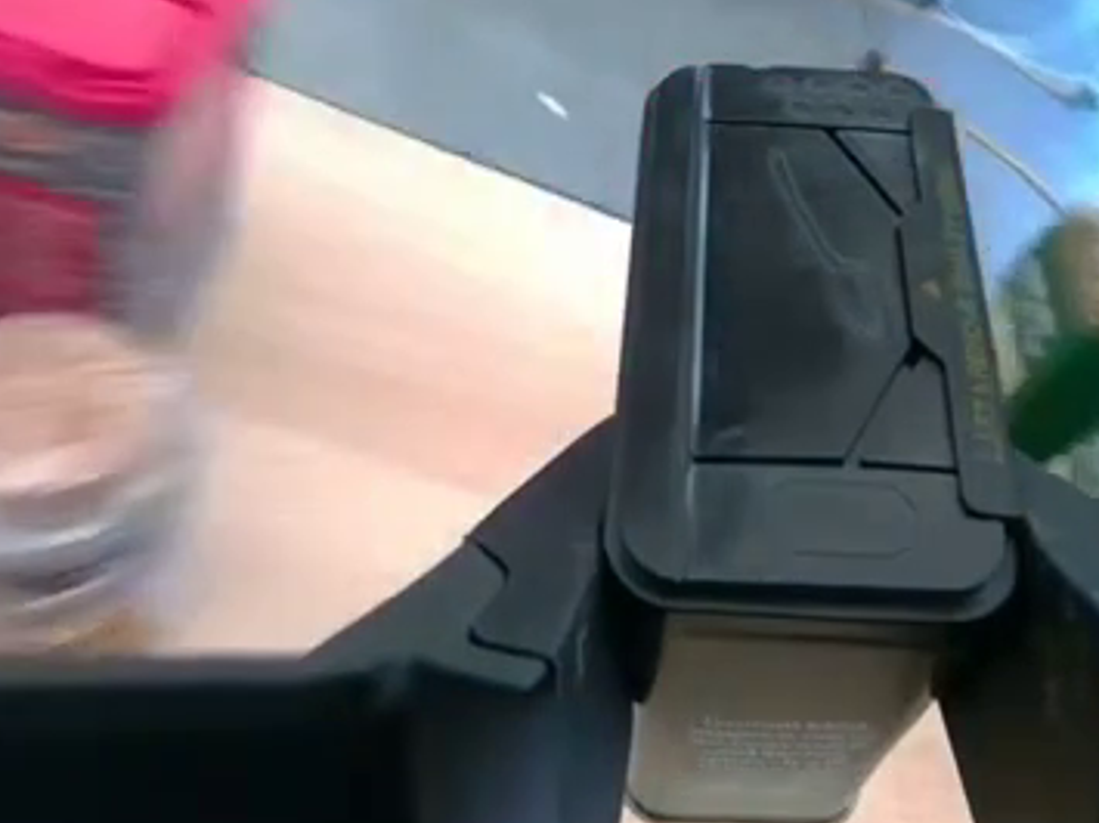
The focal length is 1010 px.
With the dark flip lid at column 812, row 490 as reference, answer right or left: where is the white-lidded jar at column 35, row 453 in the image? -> Left.
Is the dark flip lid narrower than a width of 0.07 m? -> Yes.
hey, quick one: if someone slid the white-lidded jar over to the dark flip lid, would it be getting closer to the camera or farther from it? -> Closer.
